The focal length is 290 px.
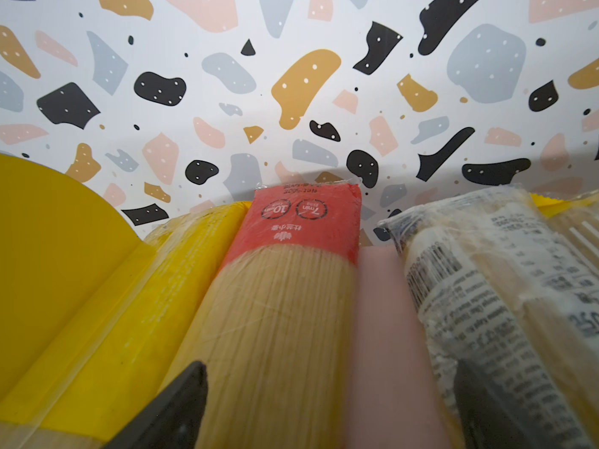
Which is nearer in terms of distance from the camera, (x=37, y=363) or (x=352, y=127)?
(x=37, y=363)

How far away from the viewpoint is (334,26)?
0.215 m

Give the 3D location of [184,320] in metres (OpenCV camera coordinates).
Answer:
(-0.061, 0.048, 0.165)

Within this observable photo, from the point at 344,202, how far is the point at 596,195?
0.138m

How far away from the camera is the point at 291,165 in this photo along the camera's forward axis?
296mm

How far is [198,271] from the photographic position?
0.184 metres

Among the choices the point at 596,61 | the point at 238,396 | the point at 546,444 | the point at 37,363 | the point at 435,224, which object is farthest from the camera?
the point at 596,61

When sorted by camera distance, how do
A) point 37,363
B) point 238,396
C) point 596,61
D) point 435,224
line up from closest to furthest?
point 238,396, point 435,224, point 37,363, point 596,61

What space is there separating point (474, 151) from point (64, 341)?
0.321 meters

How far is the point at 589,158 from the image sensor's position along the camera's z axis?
9.01 inches

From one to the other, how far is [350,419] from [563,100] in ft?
0.902

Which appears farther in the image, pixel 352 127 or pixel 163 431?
pixel 352 127

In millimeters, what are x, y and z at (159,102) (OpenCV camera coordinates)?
(-129, -107, 280)

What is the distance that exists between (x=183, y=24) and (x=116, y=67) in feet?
0.255

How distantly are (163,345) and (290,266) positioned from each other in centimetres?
7.2

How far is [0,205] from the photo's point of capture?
16.7 centimetres

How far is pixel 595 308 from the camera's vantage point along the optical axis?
0.283 ft

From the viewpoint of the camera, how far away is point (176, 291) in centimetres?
17.4

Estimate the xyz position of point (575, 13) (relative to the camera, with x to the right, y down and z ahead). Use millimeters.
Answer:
(196, -140, 176)

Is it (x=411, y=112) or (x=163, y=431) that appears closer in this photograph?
(x=163, y=431)

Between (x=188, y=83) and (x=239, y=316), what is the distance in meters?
0.214

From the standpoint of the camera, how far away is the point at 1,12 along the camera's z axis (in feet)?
0.844

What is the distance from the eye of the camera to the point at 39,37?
0.865ft
